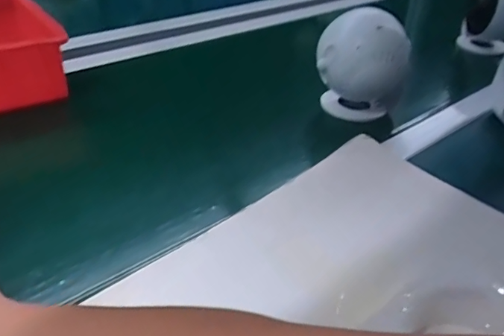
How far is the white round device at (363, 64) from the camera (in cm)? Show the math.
Edge pixels: (363, 6), (363, 122)
True size ≈ 15.1 cm
Apparent size = 122 − 6 = 116 px
Focal length ≈ 480 px
Depth = focal length × true size / apparent size = 480 × 15.1 / 116 = 62.5 cm
